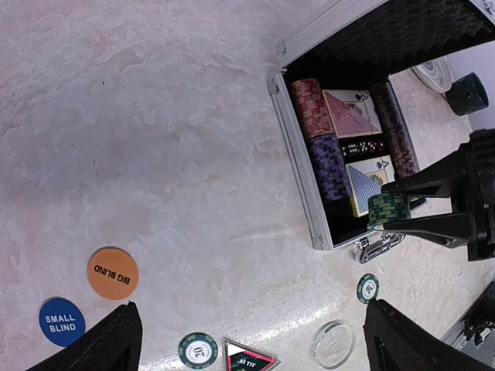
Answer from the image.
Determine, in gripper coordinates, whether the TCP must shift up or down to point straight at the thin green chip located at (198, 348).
Down.
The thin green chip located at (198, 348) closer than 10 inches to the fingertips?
Yes.
